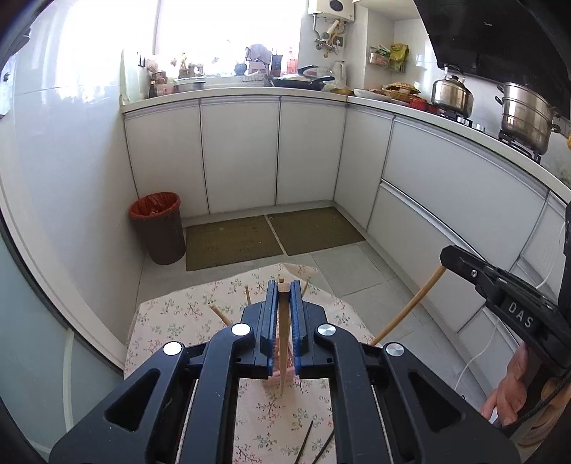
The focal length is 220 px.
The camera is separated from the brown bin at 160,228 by eighty-seven centimetres.
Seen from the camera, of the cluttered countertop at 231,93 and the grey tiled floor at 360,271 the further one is the grey tiled floor.
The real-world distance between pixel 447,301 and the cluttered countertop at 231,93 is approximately one hundred thirty-two centimetres.
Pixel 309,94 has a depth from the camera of ninety-eight centimetres.
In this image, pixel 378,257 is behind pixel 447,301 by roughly forty-six centimetres.
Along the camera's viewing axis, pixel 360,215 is one hundred twenty-one centimetres out.
